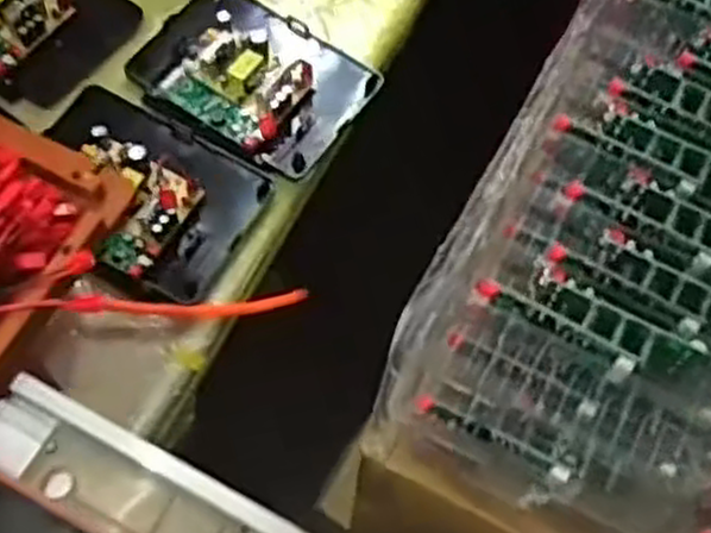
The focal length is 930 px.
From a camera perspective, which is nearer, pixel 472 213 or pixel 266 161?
pixel 472 213

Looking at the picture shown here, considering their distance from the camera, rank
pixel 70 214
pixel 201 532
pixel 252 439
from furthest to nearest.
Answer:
1. pixel 252 439
2. pixel 70 214
3. pixel 201 532

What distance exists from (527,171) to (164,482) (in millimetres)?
310

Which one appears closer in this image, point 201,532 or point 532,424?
point 201,532

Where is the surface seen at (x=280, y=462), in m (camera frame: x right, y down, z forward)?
(-0.083, 0.214, 1.016)

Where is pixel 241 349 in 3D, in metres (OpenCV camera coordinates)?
(-0.123, 0.089, 1.003)

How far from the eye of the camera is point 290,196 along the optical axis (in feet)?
2.46

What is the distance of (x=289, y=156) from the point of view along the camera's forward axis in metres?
0.77

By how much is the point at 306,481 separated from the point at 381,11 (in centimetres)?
50.3

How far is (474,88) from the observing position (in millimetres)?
1026

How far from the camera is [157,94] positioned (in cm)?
77.1

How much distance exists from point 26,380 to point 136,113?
0.31 m

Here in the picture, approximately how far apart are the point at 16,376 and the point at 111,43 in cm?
36.5

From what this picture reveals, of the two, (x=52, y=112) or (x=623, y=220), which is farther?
(x=52, y=112)

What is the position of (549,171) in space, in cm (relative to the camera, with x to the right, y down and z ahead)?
(13.2, -6.4, 63.5)

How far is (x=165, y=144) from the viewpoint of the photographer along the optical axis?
0.76 m

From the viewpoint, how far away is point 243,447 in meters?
1.00

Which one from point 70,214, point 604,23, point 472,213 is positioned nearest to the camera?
point 70,214

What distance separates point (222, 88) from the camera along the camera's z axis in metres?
0.77

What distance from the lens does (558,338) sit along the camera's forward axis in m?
0.56

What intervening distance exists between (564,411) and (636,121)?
0.663 feet

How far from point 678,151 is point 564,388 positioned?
177 mm

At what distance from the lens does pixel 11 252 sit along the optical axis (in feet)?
1.74
